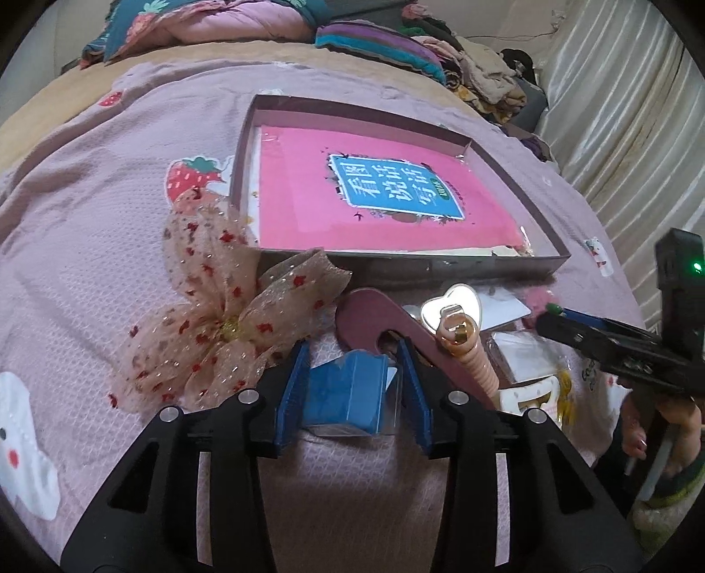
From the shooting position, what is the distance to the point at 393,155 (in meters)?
0.286

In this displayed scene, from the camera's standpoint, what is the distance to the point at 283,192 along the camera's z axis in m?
0.195

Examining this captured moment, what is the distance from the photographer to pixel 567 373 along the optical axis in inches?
6.31

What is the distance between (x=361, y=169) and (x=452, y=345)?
0.191m

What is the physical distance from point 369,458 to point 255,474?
79 mm

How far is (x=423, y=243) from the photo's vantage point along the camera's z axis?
8.13 inches

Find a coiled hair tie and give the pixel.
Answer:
[478,366]

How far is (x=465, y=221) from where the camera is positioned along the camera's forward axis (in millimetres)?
247

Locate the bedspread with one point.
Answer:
(87, 185)

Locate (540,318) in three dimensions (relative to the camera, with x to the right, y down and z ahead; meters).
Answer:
(0.138, 0.027, 0.163)

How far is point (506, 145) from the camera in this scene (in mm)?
538

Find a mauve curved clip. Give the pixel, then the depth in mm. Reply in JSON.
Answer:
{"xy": [379, 318], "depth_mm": 121}

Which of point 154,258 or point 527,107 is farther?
point 527,107

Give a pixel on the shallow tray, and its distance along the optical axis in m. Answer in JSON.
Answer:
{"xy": [445, 265], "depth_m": 0.155}

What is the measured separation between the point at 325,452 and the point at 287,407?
0.055 metres

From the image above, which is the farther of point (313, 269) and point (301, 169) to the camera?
point (301, 169)

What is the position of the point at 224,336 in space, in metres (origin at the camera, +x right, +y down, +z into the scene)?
(-0.050, 0.021, 0.096)

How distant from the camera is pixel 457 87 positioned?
1.268 m

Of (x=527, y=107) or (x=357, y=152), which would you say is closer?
(x=357, y=152)

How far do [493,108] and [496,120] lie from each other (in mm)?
101

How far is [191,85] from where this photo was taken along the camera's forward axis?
273 mm

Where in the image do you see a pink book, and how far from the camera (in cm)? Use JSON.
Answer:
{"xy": [308, 194], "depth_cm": 20.1}
